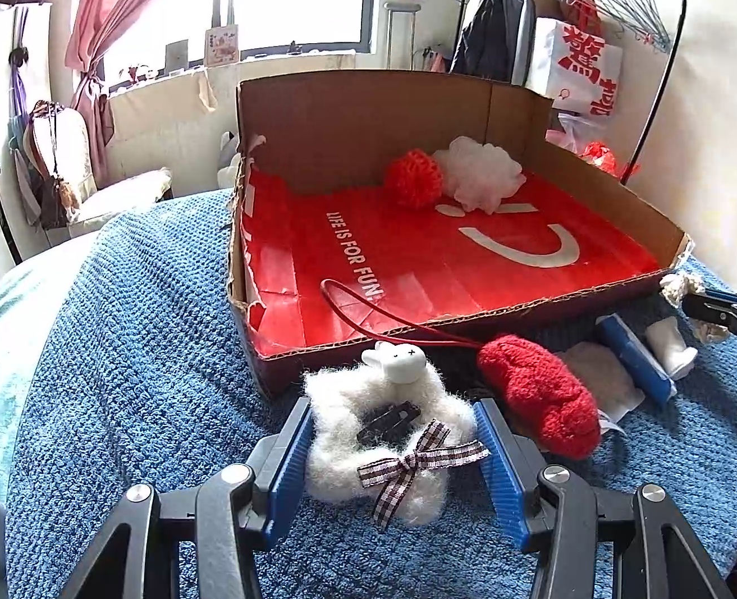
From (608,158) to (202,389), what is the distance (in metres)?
1.023

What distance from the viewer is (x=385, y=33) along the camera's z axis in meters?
1.433

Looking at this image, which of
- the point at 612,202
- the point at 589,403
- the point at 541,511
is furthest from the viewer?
the point at 612,202

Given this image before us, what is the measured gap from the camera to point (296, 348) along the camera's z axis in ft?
0.463

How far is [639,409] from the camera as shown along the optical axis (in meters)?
0.158

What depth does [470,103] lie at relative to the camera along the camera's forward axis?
0.341 metres

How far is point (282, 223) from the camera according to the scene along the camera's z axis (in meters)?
0.274

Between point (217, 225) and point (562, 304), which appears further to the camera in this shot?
point (217, 225)

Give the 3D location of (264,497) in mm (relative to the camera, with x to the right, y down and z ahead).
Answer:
(-24, 44, 66)

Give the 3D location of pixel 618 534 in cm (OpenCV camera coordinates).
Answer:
(5.7, 5.4, 5.0)

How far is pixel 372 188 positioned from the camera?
37.7 cm

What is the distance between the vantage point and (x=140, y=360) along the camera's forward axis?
0.178m

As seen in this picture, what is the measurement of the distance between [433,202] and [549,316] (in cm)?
17.7

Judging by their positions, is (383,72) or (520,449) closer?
(520,449)

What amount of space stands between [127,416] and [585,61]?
1.320 metres

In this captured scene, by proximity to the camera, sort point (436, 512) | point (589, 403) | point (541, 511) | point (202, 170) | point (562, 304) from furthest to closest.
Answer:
point (202, 170), point (562, 304), point (589, 403), point (436, 512), point (541, 511)

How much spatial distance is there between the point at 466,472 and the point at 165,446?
0.478 feet

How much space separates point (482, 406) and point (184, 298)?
0.684ft

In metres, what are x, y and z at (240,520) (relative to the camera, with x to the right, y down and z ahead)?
(-0.029, 0.047, 0.060)

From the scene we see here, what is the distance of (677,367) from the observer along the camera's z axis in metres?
0.168

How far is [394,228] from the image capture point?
30.5cm

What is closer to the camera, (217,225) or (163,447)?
(163,447)

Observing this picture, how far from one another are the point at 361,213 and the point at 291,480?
0.281m
